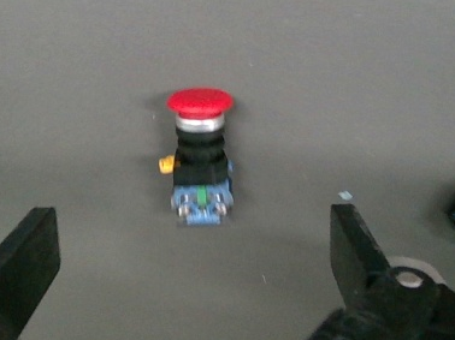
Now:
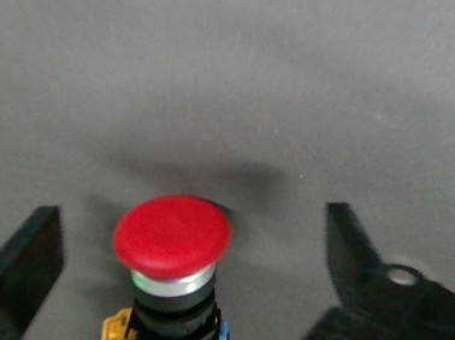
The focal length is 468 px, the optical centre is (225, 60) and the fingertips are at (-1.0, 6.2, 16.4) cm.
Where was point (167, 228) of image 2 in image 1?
[195, 96]
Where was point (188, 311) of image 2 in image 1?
[211, 142]
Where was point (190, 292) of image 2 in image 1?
[212, 130]
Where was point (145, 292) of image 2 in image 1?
[186, 132]
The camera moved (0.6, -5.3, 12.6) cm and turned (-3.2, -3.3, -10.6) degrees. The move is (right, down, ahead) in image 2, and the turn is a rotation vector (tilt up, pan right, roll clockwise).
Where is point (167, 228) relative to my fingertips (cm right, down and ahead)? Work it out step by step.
Match in image 1: (195, 96)
Lens distortion: small
Corrected for the turn = (195, 96) rotated by (3.2, 3.3, 10.6) degrees = (218, 66)
Shift in y = 66 - 228 = -162 px
Pixels from centre = 66 - 60 = 6 px
Depth = (focal length * move down - pixels from centre * move ahead) / shift = (468 * (-5.3) - 6 * 12.6) / (-162) = (-2480.4 - 75.6) / (-162) = -2556 / (-162) = 15.8 cm
Right of the camera = (x - centre x) * depth / focal length = (167 - 225) * 15.8 / 468 = -2.0 cm
Down from the camera = (y - centre y) * depth / focal length = (228 - 60) * 15.8 / 468 = 5.7 cm
Offset = (right, down, depth) - fingertips = (-2.0, 5.7, 15.8) - (-1.0, 6.2, 16.4) = (-1.0, -0.5, -0.6) cm
Between the fingers? yes
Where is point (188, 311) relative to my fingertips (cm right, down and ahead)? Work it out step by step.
Match in image 1: (211, 142)
Lens distortion: small
Corrected for the turn = (211, 142) rotated by (3.2, 3.3, 10.6) degrees = (226, 114)
Shift in y = 114 - 311 = -197 px
Pixels from centre = 114 - 60 = 54 px
Depth = (focal length * move down - pixels from centre * move ahead) / shift = (468 * (-5.3) - 54 * 12.6) / (-197) = (-2480.4 - 680.4) / (-197) = -3160.8 / (-197) = 16.0 cm
Right of the camera = (x - centre x) * depth / focal length = (188 - 225) * 16.0 / 468 = -1.3 cm
Down from the camera = (y - centre y) * depth / focal length = (311 - 60) * 16.0 / 468 = 8.6 cm
Offset = (right, down, depth) - fingertips = (-1.3, 8.6, 16.0) - (-1.0, 6.2, 16.4) = (-0.3, 2.4, -0.4) cm
Between the fingers? no
